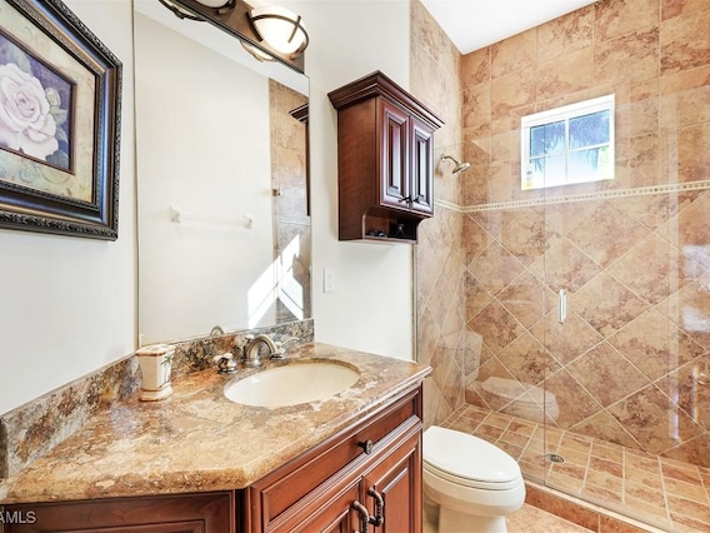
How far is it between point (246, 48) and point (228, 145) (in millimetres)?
395

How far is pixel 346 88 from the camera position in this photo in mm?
1464

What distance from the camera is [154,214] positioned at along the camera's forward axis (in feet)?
3.19

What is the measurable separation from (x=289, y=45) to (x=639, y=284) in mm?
2435

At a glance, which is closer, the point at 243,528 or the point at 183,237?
the point at 243,528

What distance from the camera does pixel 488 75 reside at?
2.63 m

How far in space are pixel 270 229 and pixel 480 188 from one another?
1.91m

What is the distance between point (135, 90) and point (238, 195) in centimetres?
42

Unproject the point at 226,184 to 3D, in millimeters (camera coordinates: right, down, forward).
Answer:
(-462, -293, 1177)

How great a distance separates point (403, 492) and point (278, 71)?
1.59 metres

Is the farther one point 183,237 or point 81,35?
point 183,237

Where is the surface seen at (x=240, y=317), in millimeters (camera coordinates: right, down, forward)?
(-425, 189, 1214)

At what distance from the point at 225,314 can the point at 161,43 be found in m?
0.88

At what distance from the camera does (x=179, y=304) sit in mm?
1035

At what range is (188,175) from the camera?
3.49 ft

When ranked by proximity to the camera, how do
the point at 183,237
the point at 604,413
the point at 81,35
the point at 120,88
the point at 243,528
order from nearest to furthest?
the point at 243,528 < the point at 81,35 < the point at 120,88 < the point at 183,237 < the point at 604,413

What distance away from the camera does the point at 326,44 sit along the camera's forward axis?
5.03 feet

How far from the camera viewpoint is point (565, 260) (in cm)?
234

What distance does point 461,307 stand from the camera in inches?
104

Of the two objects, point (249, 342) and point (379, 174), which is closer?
point (249, 342)

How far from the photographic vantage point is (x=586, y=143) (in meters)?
2.34

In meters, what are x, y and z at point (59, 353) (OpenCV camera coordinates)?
(-0.59, 0.17, 0.65)

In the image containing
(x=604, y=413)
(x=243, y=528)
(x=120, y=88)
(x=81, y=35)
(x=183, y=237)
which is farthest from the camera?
(x=604, y=413)
